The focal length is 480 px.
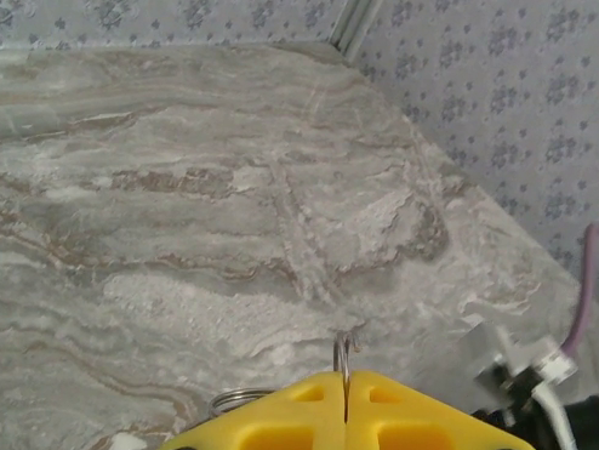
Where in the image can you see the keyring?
(344,352)

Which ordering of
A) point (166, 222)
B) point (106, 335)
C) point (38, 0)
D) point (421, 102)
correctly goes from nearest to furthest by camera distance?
point (106, 335), point (166, 222), point (38, 0), point (421, 102)

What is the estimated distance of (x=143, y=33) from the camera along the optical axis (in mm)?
623

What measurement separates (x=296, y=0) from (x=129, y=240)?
51.5 centimetres

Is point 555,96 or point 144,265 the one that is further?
point 555,96

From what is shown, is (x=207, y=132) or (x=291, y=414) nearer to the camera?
(x=291, y=414)

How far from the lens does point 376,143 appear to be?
2.191ft

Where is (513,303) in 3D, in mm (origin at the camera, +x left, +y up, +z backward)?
(-255, -94, -549)

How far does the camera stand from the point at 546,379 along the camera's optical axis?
262 mm

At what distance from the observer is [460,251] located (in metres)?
0.58

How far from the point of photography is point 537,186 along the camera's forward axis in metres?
0.71

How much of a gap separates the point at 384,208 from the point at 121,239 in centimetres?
30.4

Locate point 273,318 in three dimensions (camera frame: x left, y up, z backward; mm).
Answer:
(22, -81, -416)

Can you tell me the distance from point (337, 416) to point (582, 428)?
287 millimetres

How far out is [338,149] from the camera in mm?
623

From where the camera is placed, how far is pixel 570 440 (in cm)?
27.6

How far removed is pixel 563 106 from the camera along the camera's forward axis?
0.65m

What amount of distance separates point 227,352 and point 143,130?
260mm
